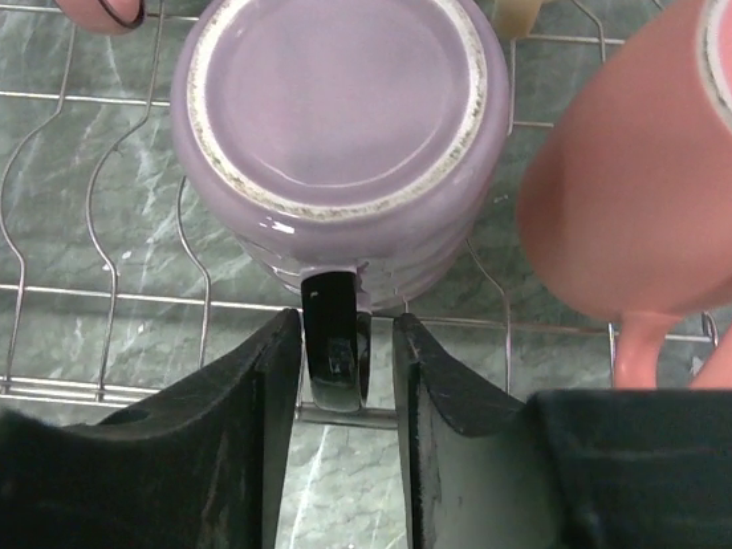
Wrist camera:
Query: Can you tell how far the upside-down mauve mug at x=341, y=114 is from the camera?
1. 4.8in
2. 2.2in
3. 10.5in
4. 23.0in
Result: 1.
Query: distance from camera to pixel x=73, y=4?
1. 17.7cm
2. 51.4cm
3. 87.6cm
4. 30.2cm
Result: 1.
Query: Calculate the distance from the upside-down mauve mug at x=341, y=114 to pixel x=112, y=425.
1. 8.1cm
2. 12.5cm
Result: 1.
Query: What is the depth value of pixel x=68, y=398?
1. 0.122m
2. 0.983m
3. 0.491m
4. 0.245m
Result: 4.
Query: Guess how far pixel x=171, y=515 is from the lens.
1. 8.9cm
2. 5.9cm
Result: 2.
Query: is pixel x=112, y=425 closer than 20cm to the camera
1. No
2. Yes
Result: 2.
